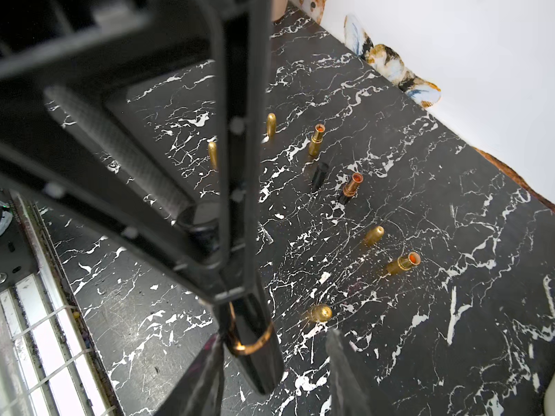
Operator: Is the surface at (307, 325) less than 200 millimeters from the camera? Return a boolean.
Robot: false
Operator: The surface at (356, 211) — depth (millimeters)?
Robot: 398 millimeters
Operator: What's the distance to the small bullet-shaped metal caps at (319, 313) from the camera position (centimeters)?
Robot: 26.9 centimeters
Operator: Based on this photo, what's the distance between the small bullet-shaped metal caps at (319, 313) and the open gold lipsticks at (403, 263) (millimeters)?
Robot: 143 millimeters
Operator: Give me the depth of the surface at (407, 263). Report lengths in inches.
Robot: 12.4 inches
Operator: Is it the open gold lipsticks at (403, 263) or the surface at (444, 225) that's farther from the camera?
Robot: the surface at (444, 225)
